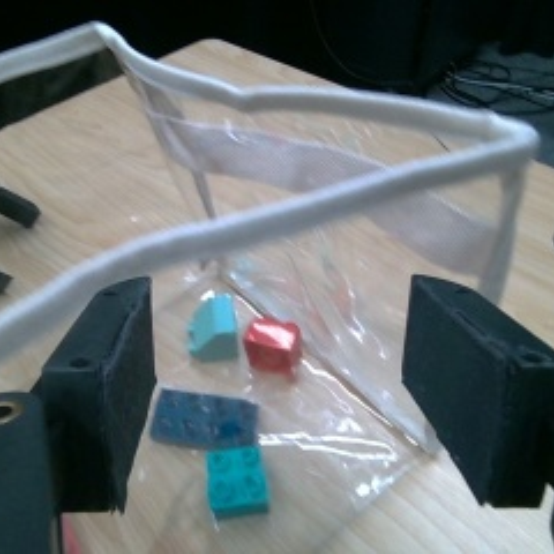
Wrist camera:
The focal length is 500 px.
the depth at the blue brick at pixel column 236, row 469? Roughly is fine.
~272 millimeters
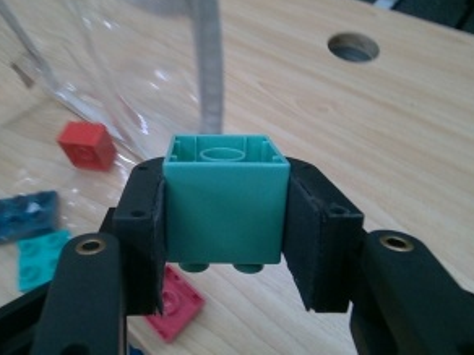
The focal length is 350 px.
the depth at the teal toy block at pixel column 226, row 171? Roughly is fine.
~88 millimeters
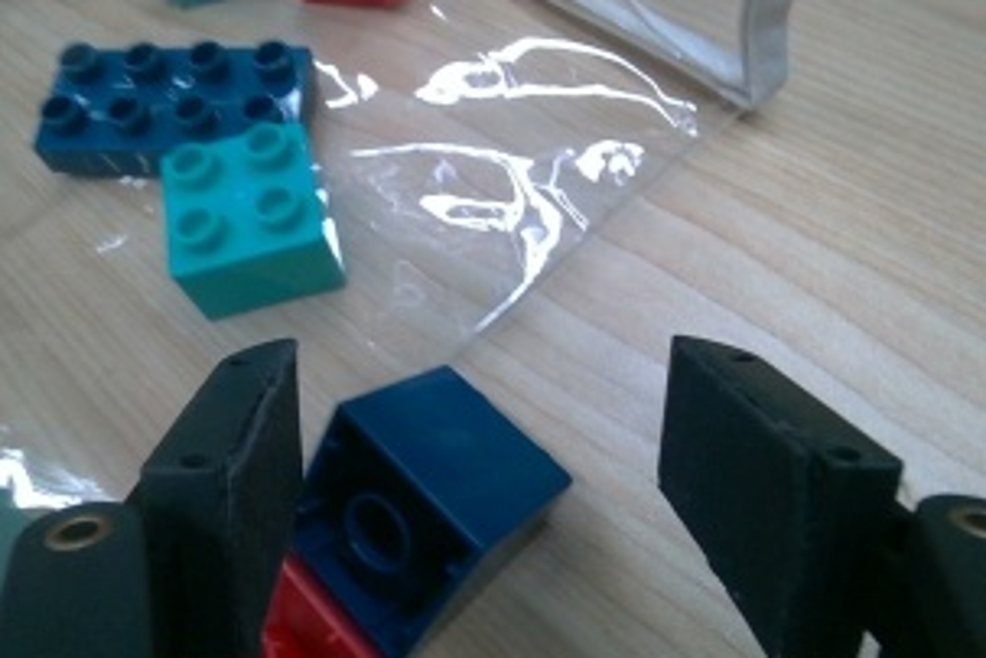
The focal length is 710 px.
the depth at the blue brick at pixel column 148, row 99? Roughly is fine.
~167 millimeters
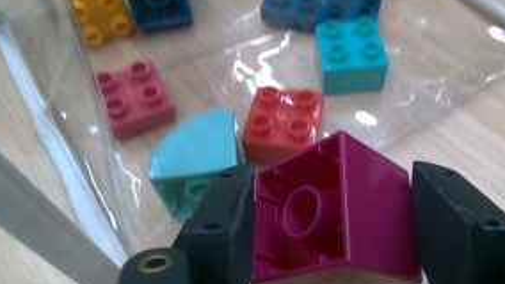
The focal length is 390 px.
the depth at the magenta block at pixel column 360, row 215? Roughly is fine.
~87 millimeters
